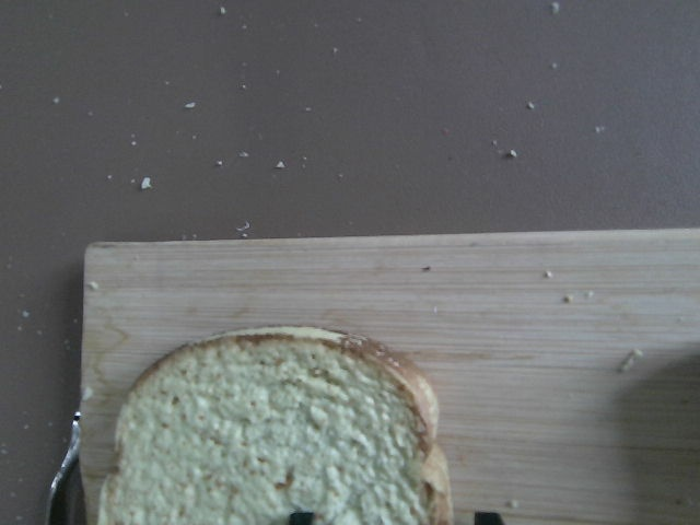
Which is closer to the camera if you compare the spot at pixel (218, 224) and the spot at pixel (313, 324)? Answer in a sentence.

Checking the spot at pixel (218, 224) against the spot at pixel (313, 324), the one with less depth is the spot at pixel (313, 324).

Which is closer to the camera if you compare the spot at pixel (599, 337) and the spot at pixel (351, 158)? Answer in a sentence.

Checking the spot at pixel (599, 337) against the spot at pixel (351, 158), the one with less depth is the spot at pixel (599, 337).

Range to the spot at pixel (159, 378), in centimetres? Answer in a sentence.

From the viewpoint of this photo, the spot at pixel (159, 378) is 16.1 cm away.

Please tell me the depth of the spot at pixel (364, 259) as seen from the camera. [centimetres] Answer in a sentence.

The spot at pixel (364, 259) is at a depth of 17.0 cm.

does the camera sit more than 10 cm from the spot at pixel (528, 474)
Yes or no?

Yes.

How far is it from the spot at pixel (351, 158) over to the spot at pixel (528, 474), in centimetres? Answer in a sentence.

As the crow flies, the spot at pixel (351, 158) to the spot at pixel (528, 474) is 12.4 cm.

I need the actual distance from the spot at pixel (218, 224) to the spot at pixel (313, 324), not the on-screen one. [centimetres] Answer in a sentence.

Taking depth into account, the spot at pixel (218, 224) and the spot at pixel (313, 324) are 6.1 cm apart.

